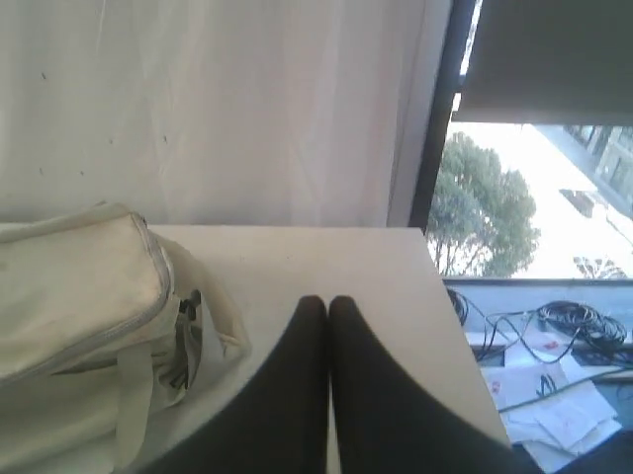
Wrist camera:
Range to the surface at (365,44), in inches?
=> 32.2 in.
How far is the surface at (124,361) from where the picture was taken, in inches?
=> 23.4 in.
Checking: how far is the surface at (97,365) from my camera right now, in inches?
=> 24.1 in.
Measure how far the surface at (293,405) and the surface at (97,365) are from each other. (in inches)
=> 24.5 in.
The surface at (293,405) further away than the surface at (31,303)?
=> No.
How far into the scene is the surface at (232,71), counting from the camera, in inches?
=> 32.3 in.
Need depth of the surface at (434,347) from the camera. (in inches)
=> 29.4 in.
